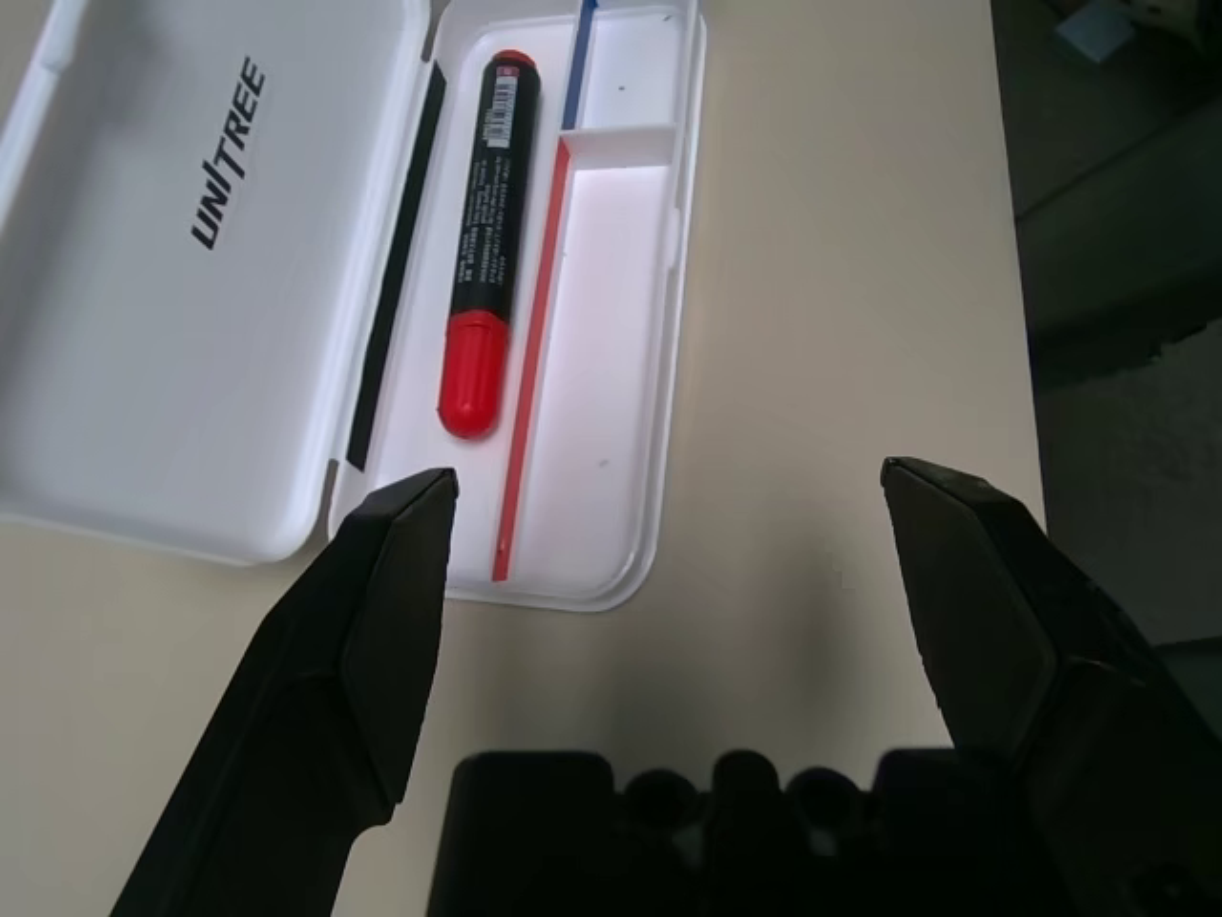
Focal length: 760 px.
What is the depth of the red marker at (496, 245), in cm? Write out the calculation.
Physical span: about 1.6 cm
Opposite edges: (461, 241), (518, 248)
Span in pixels = sqrt((518 - 461)^2 + (248 - 241)^2) = 57 px
Depth = focal length * physical span / span in pixels = 760 * 1.6 / 57 = 21.3 cm
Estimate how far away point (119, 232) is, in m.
0.165
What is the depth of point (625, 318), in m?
0.212
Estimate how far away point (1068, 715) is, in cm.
7.6
